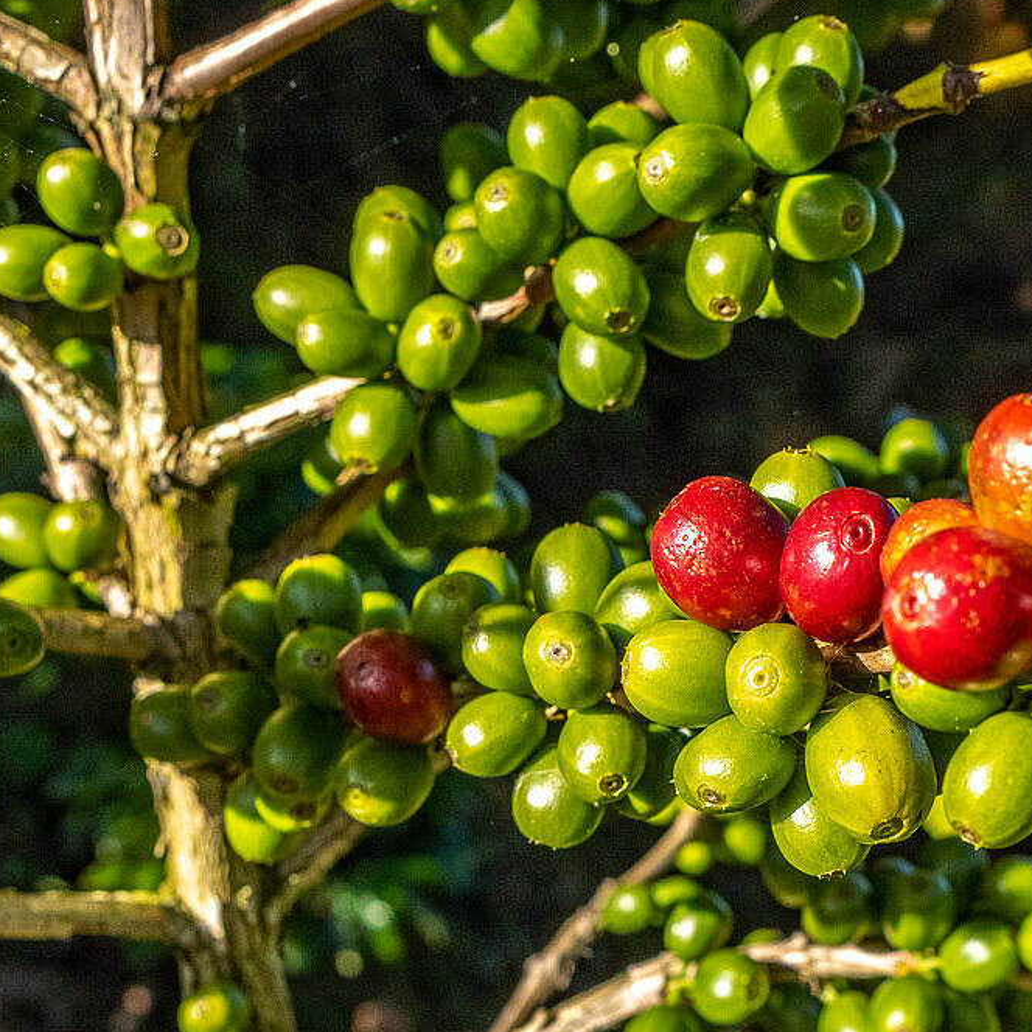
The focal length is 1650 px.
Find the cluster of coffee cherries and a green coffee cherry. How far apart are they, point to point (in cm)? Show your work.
Cluster of coffee cherries: at (592, 252), depth: about 19.0 cm
Green coffee cherry: at (695, 170), depth: about 18.3 cm
Difference across the image: about 1.4 cm
Depth difference = 19.0 - 18.3 = 0.7 cm
Straight-line distance = sqrt(difference across the image^2 + depth difference^2) = sqrt(1.4^2 + 0.7^2) = 1.6 cm
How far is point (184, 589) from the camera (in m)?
0.23
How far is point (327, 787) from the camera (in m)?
0.20
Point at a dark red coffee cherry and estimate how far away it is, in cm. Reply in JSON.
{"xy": [969, 608], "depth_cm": 13.4}
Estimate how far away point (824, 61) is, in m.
0.18
